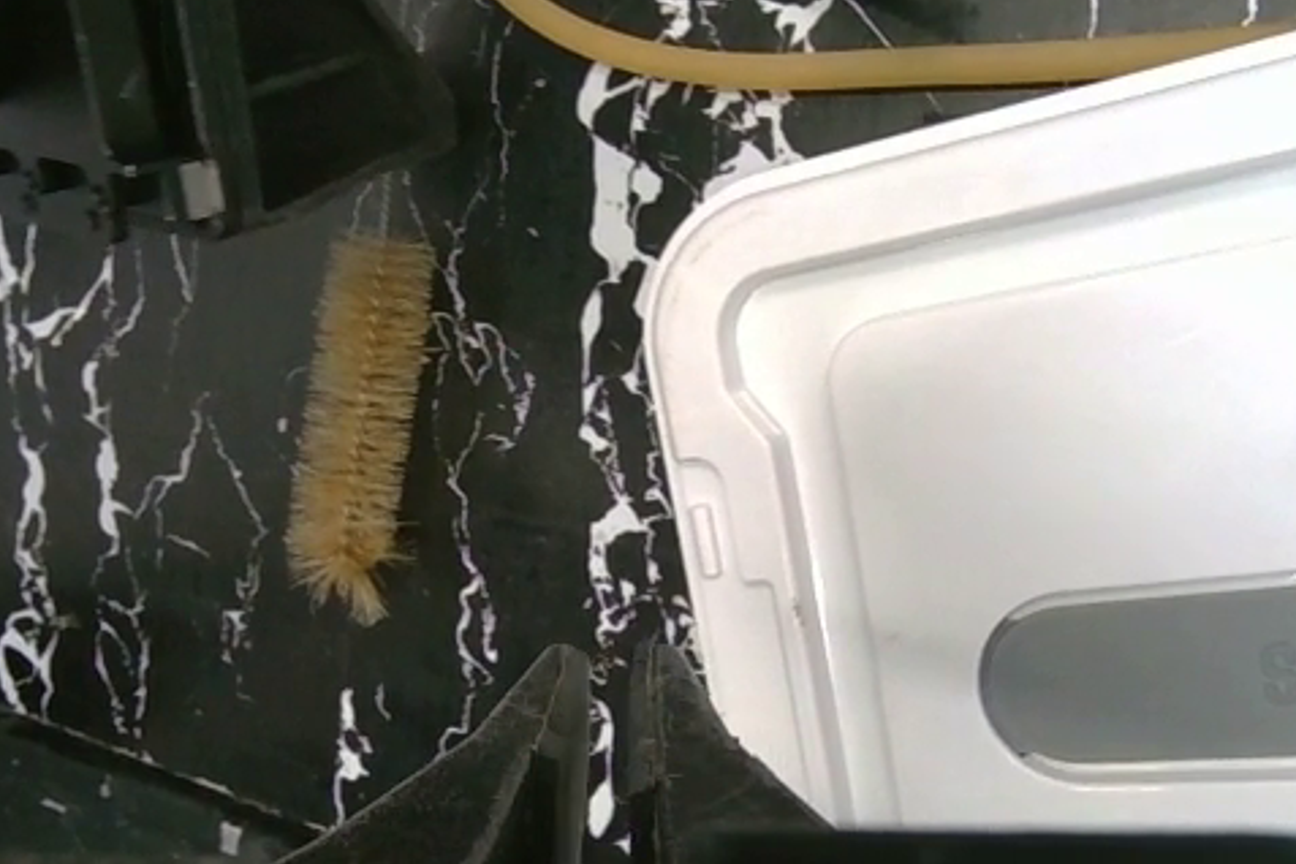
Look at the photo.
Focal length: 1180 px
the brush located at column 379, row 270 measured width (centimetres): 2.5
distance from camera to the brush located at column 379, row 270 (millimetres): 280
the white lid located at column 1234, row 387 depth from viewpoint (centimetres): 20.4
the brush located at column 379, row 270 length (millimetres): 90
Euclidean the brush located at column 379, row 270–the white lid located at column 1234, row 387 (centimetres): 18.8
